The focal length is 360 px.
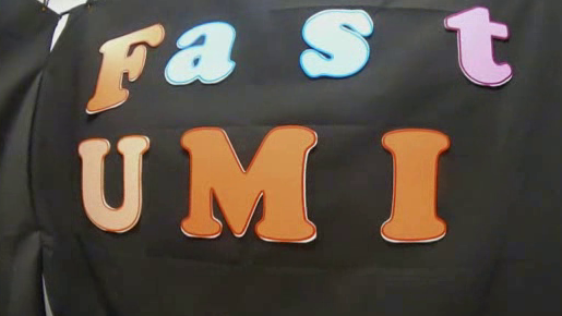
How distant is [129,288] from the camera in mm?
939

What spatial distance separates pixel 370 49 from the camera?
0.904m

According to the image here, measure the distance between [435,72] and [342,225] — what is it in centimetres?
52.5

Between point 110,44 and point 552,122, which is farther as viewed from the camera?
point 110,44

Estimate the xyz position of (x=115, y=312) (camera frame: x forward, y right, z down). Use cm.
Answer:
(94.8, -58.7, 52.6)

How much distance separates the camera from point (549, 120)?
0.747 metres

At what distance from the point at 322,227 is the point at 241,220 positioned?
0.212 metres

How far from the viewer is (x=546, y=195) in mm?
721

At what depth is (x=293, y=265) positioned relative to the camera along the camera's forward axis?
2.786 ft

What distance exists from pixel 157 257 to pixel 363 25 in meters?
0.945

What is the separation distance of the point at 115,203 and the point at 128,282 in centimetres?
26.9

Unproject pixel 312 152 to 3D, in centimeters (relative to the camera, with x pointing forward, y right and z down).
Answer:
(88.4, 7.9, -1.7)

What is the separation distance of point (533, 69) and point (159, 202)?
3.771 feet

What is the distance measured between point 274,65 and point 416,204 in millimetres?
573

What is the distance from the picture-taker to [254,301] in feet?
2.813

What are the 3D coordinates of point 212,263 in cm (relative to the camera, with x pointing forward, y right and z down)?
(89.5, -19.9, 30.9)

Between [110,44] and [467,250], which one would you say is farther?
[110,44]

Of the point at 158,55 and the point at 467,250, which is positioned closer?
the point at 467,250

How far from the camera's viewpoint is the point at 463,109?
2.674ft

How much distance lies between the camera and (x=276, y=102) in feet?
3.047

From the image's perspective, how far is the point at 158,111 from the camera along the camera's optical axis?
0.997 metres
